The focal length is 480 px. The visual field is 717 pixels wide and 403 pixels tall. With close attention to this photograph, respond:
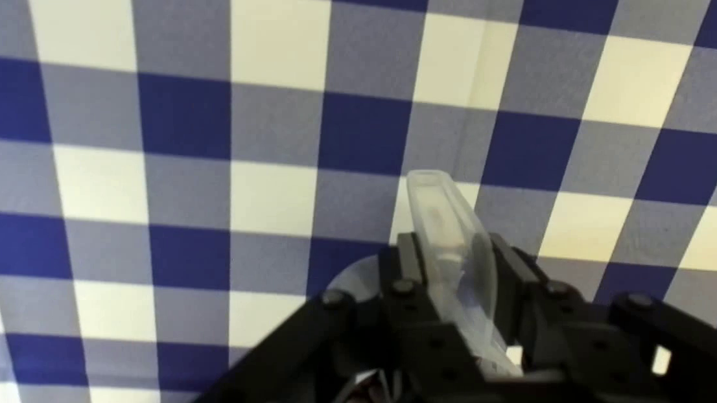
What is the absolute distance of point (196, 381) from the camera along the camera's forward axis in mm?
311

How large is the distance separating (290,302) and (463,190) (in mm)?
124

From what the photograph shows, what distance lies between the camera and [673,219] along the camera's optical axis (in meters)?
0.283

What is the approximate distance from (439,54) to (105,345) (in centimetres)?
26.1

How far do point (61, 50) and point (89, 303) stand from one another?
0.144 meters

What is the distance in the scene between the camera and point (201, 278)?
27.8 centimetres

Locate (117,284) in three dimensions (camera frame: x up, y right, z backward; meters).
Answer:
(-0.048, -0.140, -0.276)

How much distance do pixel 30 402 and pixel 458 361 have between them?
334mm

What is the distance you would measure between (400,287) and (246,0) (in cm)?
15.9

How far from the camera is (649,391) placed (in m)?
0.085

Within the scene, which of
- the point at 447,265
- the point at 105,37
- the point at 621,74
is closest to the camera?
the point at 447,265

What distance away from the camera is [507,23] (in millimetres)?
230

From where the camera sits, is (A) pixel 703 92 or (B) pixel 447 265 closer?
(B) pixel 447 265

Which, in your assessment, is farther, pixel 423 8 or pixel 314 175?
pixel 314 175

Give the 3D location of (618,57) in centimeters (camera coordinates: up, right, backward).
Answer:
(7.2, 13.1, -24.1)

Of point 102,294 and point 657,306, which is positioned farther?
point 102,294

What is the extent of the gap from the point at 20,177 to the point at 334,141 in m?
0.162

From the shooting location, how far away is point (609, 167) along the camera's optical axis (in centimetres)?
26.6

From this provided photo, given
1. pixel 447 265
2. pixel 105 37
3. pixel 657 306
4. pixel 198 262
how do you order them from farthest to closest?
1. pixel 198 262
2. pixel 105 37
3. pixel 447 265
4. pixel 657 306

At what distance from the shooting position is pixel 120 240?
0.865 feet

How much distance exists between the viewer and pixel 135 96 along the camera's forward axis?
23.2 cm

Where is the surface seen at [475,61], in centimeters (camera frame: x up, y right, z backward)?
(6.9, 5.8, -23.6)

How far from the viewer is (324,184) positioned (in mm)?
258
